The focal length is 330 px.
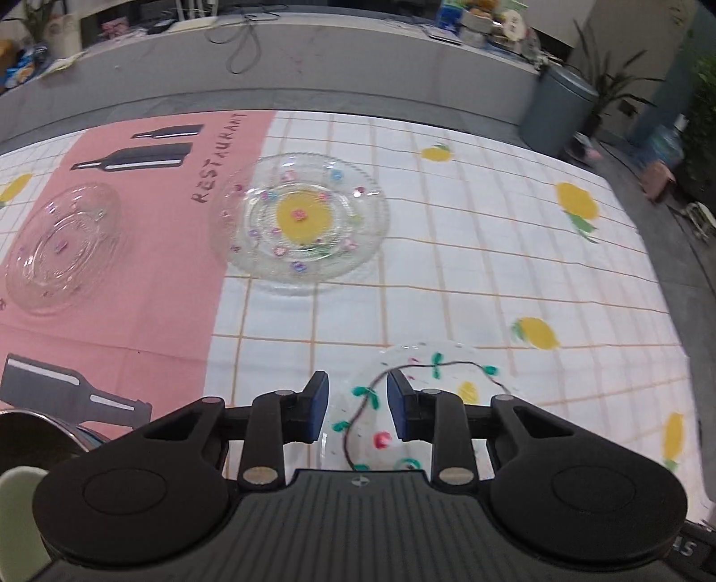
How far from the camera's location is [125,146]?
0.979 ft

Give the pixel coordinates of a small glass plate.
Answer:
[63,249]

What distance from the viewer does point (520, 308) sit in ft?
0.850

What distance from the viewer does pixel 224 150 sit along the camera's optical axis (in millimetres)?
307

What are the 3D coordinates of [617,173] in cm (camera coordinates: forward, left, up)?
(134.2, -145.4, 70.3)

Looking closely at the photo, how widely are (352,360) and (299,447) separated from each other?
0.067m

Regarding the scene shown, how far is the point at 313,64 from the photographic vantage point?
3.500ft

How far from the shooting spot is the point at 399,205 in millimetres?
297

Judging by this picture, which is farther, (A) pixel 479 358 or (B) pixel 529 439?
(A) pixel 479 358

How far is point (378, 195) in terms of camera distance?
0.299m

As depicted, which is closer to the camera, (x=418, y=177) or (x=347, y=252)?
(x=347, y=252)

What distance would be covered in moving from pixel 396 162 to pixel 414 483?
32.8cm

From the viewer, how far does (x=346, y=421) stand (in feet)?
0.627

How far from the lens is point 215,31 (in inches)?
34.01

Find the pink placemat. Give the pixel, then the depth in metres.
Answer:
[148, 287], 0.220 metres

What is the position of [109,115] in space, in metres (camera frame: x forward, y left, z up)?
(0.990, 1.085, 0.804)

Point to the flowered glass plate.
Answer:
[304, 220]

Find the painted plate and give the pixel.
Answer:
(430, 381)

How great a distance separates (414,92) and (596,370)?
1328 mm

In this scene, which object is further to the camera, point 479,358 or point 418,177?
point 418,177

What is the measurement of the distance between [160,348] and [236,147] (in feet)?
0.735
